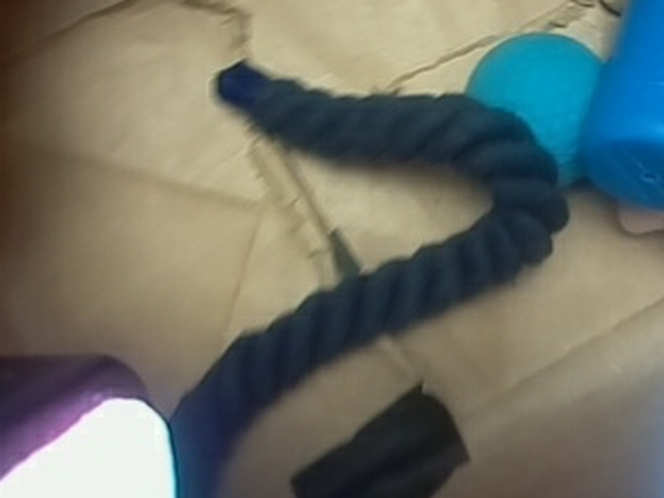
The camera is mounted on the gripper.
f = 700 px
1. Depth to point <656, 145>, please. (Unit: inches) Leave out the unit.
5.4
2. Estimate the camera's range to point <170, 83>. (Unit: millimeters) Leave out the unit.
199
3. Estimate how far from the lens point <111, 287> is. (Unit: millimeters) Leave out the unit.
203
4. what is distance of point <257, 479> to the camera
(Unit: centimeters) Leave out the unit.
19.9
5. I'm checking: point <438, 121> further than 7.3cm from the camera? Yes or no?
Yes
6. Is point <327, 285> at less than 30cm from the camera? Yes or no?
Yes
